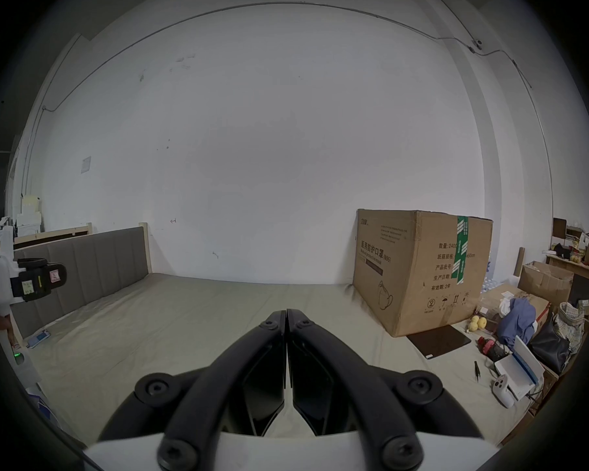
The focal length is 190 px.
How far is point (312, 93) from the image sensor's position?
3.308 ft

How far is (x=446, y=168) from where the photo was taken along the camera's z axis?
3.483 ft

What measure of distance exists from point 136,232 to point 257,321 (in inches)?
41.75

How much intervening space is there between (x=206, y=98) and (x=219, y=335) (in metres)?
1.48

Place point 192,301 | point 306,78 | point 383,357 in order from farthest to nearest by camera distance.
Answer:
point 306,78 > point 192,301 > point 383,357

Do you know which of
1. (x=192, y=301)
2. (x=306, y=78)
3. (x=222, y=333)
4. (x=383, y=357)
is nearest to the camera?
(x=383, y=357)

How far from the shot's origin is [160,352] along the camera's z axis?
1.415 ft

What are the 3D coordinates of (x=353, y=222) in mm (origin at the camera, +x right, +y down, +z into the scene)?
(378, -81, 1137)

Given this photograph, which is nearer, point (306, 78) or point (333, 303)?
point (333, 303)

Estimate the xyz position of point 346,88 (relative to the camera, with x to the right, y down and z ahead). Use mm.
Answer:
(372, -1027, 997)

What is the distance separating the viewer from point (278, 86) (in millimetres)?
1001

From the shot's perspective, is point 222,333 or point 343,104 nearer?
point 222,333

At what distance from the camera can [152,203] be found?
1100 mm

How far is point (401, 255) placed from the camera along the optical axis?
635 mm

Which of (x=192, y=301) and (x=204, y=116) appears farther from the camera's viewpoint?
(x=204, y=116)

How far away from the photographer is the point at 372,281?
2.902ft

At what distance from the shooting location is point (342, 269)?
1180 millimetres

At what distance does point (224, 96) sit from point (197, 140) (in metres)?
0.38

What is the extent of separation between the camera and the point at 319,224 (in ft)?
3.73

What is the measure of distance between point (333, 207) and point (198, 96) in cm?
128.7

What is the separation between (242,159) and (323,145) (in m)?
0.52

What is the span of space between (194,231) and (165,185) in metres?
0.42

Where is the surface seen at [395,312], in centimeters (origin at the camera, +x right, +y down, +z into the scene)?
(39.9, 30.3, 62.3)
